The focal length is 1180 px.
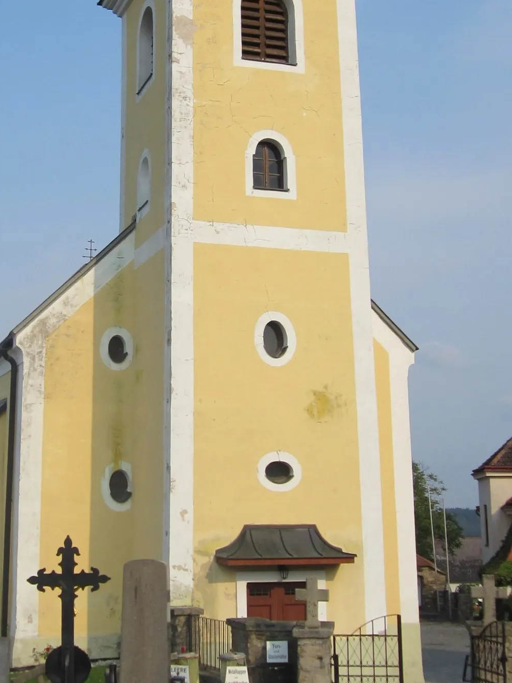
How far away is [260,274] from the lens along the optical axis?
64.0ft

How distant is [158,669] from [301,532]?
7.72m

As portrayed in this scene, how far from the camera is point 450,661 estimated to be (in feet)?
84.1

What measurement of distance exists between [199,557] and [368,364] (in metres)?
4.30

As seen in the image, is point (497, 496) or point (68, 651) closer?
point (68, 651)

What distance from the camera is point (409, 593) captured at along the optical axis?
1980 cm

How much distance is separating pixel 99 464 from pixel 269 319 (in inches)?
148

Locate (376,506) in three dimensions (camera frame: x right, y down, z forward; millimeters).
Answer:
(1886, 2593, 19288)

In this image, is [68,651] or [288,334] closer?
[68,651]

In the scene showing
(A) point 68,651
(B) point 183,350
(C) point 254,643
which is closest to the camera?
(A) point 68,651

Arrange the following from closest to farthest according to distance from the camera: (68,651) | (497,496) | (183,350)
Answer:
1. (68,651)
2. (183,350)
3. (497,496)

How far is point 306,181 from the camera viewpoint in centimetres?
2019

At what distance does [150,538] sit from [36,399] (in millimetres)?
3016

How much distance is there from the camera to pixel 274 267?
19.6 metres

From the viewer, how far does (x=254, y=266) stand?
1950 cm

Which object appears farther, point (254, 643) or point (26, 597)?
point (26, 597)

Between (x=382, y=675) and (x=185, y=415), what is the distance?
474 centimetres

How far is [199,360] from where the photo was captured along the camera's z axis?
18777 mm

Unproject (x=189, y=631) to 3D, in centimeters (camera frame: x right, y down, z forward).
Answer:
(-93, 399, 1674)

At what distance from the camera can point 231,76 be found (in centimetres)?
2005

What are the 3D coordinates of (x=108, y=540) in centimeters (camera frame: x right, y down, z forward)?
(-245, 327, 1980)

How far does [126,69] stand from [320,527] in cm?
966

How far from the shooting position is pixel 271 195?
19895 mm
